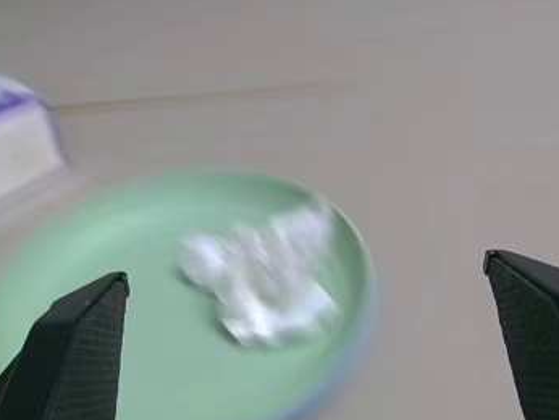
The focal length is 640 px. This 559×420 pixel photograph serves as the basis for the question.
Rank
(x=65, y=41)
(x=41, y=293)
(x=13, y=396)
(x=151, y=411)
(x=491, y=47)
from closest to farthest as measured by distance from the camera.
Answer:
(x=13, y=396) → (x=151, y=411) → (x=41, y=293) → (x=491, y=47) → (x=65, y=41)

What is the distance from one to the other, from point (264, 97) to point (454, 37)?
0.178 m

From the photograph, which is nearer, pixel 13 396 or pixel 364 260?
pixel 13 396

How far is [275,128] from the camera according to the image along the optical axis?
1.505 feet

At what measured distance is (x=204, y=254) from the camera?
0.347 meters

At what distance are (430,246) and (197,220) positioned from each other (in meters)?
0.134

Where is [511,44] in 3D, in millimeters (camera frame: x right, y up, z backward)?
(188, 134, -530)

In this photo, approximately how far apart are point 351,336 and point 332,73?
0.282 metres

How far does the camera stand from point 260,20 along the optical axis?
629 millimetres

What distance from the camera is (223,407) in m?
0.271

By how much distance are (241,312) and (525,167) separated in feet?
0.663

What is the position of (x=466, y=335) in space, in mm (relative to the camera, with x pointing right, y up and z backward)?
(87, -59, -296)

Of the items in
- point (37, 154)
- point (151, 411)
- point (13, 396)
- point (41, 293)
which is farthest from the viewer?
point (37, 154)

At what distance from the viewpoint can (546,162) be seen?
397 millimetres

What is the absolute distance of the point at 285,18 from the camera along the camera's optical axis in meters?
0.626

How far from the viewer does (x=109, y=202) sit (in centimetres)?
38.2

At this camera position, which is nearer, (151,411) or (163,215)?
(151,411)

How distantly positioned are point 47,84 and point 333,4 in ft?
0.939

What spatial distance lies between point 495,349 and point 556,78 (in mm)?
269

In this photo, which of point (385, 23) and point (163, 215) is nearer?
point (163, 215)

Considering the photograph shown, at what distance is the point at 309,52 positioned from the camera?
558 mm

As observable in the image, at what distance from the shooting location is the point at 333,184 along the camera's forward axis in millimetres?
398

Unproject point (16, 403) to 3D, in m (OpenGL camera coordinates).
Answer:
(-0.036, -0.027, -0.085)
